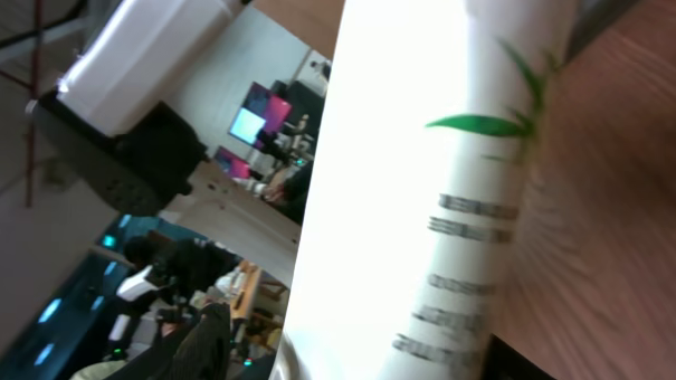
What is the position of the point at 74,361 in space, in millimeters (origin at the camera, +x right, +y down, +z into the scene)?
(-2647, 1723, 3565)

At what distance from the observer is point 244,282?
1785mm

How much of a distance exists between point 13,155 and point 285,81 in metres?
2.756

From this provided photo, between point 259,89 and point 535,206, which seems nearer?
point 535,206

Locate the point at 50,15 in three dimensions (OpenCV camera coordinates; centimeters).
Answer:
(-222.3, -135.4, 275.4)

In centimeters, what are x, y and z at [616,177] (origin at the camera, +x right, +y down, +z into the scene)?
(27.7, -1.3, 36.0)

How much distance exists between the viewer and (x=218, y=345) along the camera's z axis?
0.088 meters

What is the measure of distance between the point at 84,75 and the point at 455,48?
31.9cm

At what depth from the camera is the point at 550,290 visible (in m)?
0.360

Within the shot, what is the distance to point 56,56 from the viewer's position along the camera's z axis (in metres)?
3.120

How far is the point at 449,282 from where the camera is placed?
0.195 ft

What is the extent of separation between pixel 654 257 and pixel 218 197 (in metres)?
0.387

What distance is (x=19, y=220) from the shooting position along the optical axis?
3.646 m

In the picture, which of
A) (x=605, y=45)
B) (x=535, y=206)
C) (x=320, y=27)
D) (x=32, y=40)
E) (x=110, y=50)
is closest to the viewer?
(x=110, y=50)

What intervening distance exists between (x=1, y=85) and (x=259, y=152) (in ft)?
7.436

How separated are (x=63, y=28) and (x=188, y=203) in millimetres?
3518

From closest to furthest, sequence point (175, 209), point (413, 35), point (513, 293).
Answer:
point (413, 35) → point (175, 209) → point (513, 293)

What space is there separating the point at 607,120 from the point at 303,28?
62.3 cm

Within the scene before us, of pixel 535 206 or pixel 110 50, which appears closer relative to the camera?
pixel 110 50

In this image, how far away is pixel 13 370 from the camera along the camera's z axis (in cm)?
331.0

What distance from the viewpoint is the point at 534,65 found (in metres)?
0.058

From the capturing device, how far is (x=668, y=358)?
25.6cm

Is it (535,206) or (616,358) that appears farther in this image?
(535,206)
